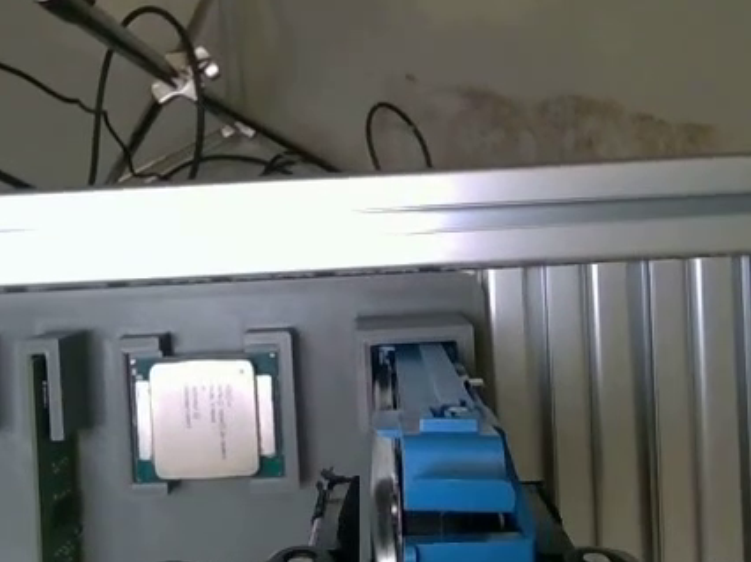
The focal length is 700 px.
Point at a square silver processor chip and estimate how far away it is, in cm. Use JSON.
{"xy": [203, 399], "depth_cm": 24.5}
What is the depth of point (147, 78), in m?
1.109
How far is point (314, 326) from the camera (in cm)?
26.0
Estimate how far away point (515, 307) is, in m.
0.266
